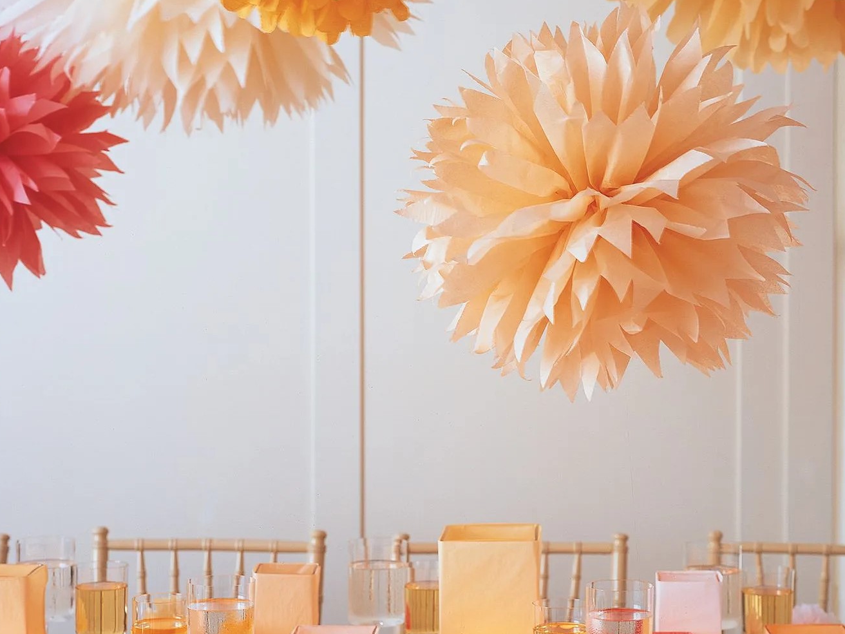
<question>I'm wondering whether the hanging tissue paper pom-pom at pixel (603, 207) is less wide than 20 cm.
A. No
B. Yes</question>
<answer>A. No</answer>
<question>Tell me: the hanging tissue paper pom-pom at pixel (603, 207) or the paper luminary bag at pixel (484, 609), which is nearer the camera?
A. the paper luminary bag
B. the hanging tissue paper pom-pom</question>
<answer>B. the hanging tissue paper pom-pom</answer>
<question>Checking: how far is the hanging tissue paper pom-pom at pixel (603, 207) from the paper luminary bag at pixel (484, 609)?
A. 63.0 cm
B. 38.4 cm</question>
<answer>A. 63.0 cm</answer>
